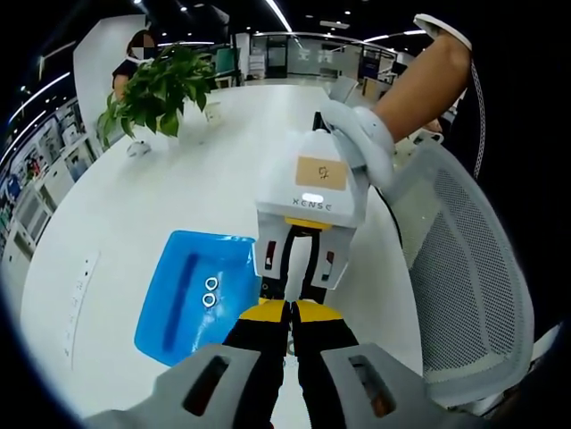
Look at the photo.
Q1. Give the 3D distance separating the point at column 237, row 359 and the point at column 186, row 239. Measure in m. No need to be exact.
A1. 0.22 metres

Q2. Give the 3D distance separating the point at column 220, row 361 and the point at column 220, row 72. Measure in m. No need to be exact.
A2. 1.82 metres

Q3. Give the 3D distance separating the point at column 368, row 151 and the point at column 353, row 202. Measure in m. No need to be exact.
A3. 0.03 metres

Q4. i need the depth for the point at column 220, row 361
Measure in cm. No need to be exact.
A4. 5 centimetres

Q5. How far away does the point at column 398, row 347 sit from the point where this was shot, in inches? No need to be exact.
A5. 7 inches

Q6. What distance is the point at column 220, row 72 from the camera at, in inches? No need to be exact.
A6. 48 inches

